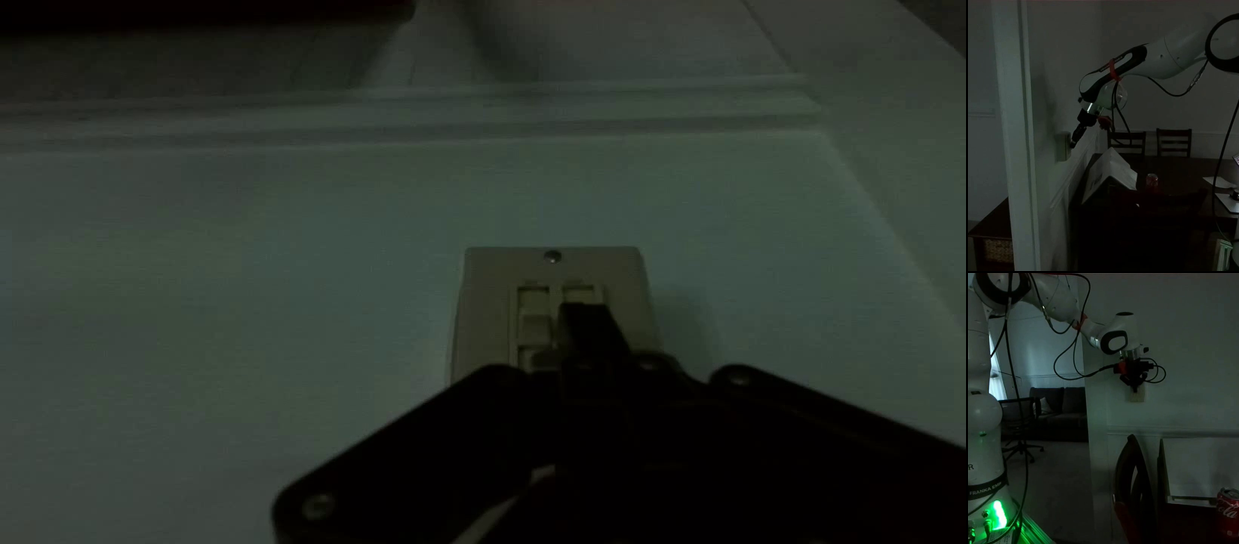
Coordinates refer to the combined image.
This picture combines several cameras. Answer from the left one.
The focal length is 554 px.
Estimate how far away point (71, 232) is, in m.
0.30
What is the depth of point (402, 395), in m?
0.22
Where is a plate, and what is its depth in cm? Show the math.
Location: (490, 317)
Opposite edges: (455, 316), (649, 290)
Size in the image = √((649 - 455)² + (316 - 290)²) = 196 px
Physical size ≈ 6.8 cm
Depth = focal length · physical size / size in the image = 554 · 6.8 / 196 = 19.2 cm
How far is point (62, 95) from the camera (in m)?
0.40
